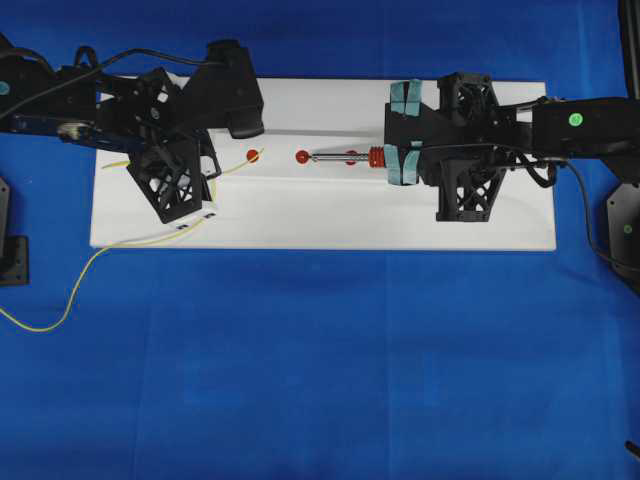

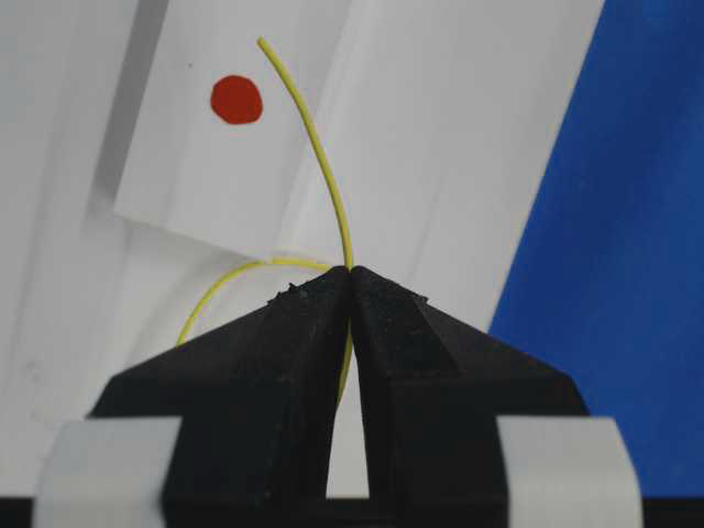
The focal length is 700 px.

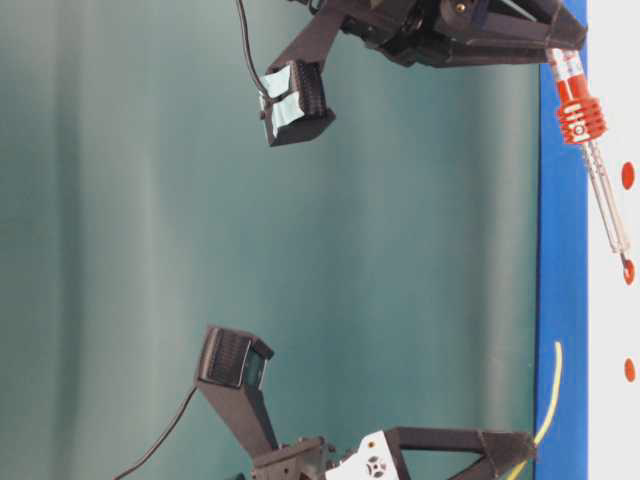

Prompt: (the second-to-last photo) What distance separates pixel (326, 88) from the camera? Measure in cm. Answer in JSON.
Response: {"estimate_cm": 24.1}

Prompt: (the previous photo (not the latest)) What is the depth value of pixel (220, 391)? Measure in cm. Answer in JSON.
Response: {"estimate_cm": 7.4}

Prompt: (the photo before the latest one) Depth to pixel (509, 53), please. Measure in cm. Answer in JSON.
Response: {"estimate_cm": 24.8}

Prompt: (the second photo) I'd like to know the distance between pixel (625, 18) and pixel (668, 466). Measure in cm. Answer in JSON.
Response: {"estimate_cm": 18.4}

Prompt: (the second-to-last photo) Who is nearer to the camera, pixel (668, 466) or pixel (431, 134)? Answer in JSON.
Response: {"estimate": "pixel (431, 134)"}

